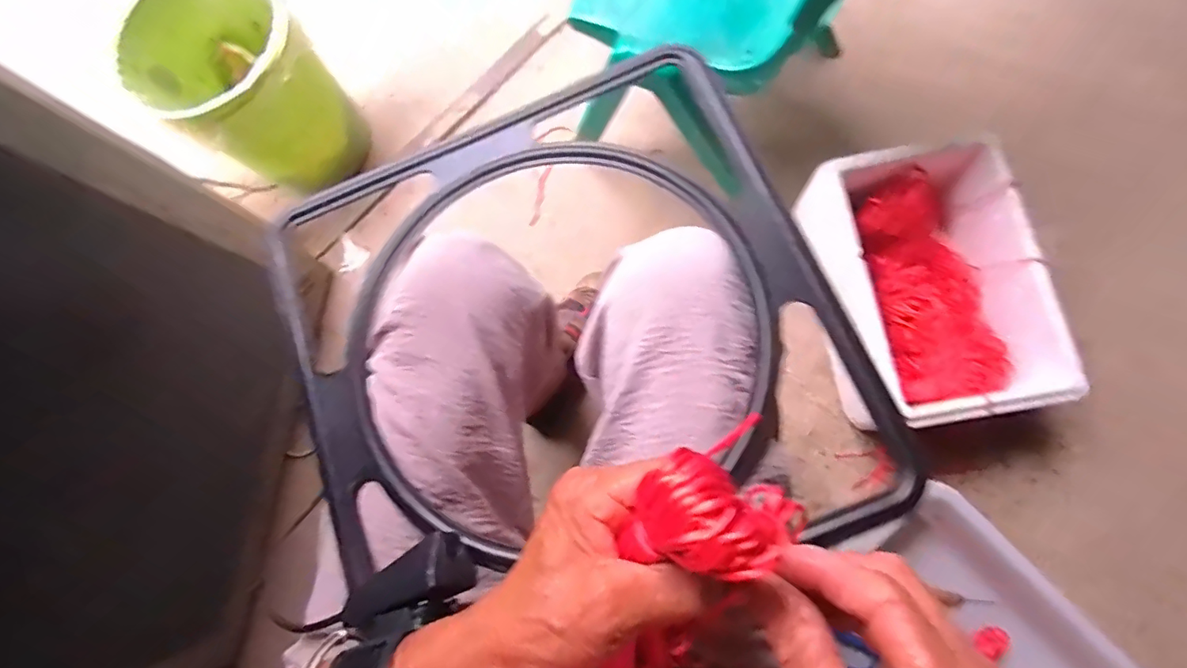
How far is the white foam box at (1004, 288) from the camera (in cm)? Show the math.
Edges: (888, 149), (989, 417)
True size ≈ 36.6 cm
Size in the image = √((989 - 888)² + (417 - 149)²) = 286 px
Focal length ≈ 540 px
Distance from the camera = focal length · true size / size in the image = 540 · 36.6 / 286 = 69.1 cm
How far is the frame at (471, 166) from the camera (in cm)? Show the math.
Edges: (334, 538), (848, 314)
True size ≈ 35.2 cm
Size in the image = √((848 - 334)² + (538 - 314)²) = 561 px
Distance from the camera = focal length · true size / size in the image = 540 · 35.2 / 561 = 33.9 cm
